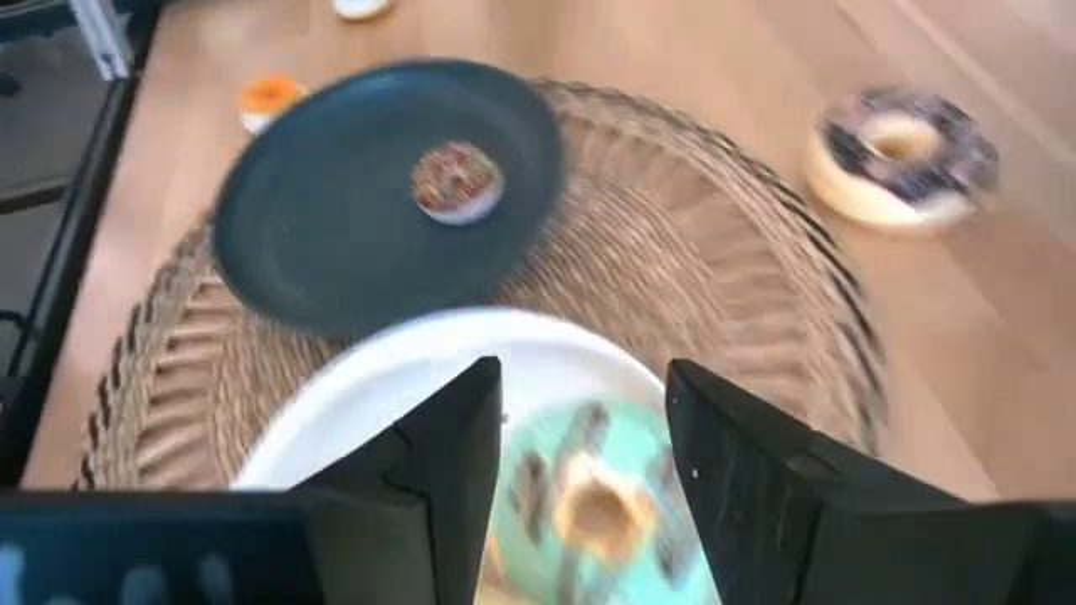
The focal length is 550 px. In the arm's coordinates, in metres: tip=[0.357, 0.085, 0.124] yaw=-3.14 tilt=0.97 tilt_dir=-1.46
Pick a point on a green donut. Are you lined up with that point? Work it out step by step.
Green donut: at (580, 479)
Spot straight below the gripper: (612, 508)
Gap right in the image ≈ -0.010 m
Gap up in the image ≈ 0.010 m
Image right, in the arm's axes = (cos(yaw), sin(yaw)) = (cos(-3.14), sin(-3.14)) = (-1.000, -0.002)
Image up, in the arm's axes = (-sin(yaw), cos(yaw)) = (0.002, -1.000)
Move = gap right × image right + gap up × image up = -0.010 × (-1.000, -0.002) + 0.010 × (0.002, -1.000) = (0.010, -0.010) m
Target = tip + move = (0.357, 0.085) + (0.010, -0.010) = (0.367, 0.075) m
Length of the move = √(0.010² + (-0.010)²) = 0.014 m
Lined up (within 0.02 m)? 0.014 < 0.02, so yes
